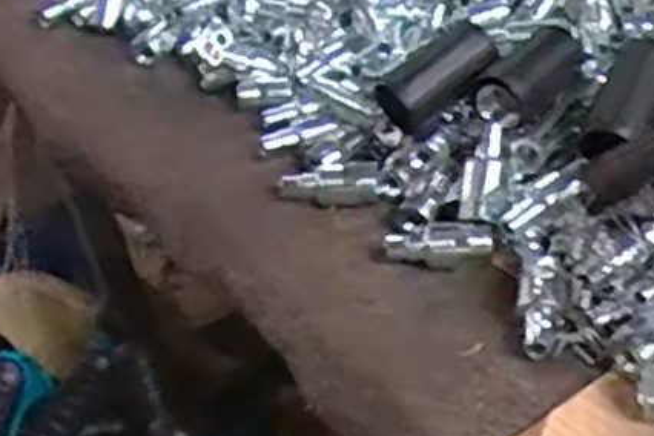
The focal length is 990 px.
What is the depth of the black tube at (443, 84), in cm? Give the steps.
Edge pixels: (385, 115), (485, 32)
Actual size ~ 6.7 cm
Apparent size = sqrt((485 - 385)**2 + (115 - 32)**2) = 130 px
Distance from the camera = focal length * actual size / apparent size = 990 * 6.7 / 130 = 51.0 cm
